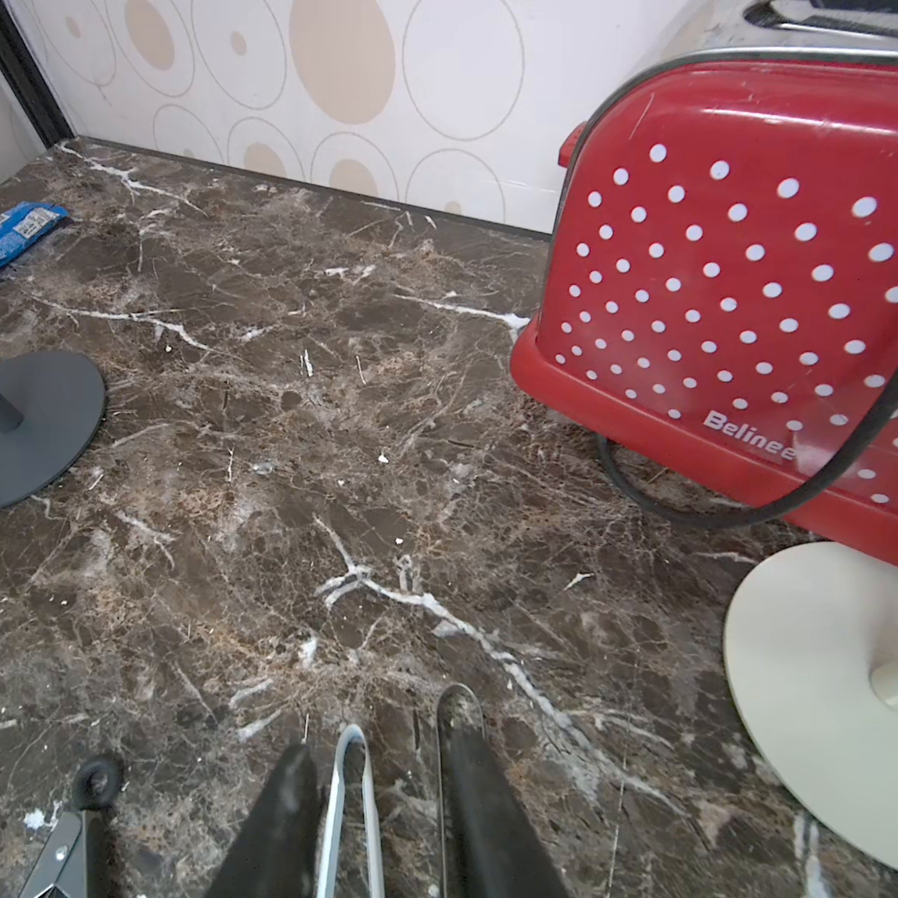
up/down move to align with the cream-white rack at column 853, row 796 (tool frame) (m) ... 0.130 down
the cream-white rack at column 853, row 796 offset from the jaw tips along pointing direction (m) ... 0.080
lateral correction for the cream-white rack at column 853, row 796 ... right
